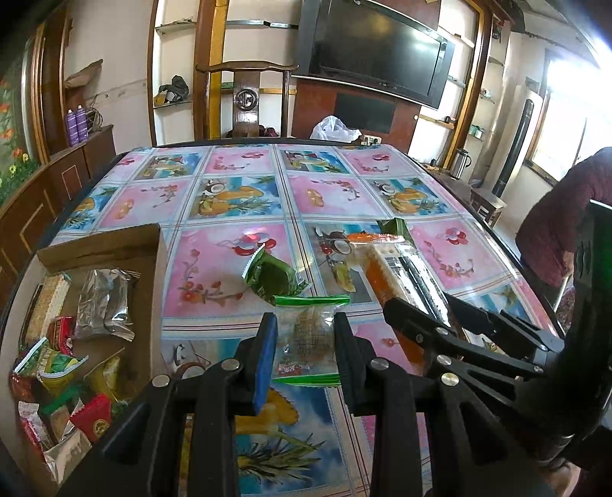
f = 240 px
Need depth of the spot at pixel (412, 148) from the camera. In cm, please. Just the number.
180.8
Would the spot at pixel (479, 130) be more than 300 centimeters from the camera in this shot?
no
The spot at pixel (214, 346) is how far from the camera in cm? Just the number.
16.7
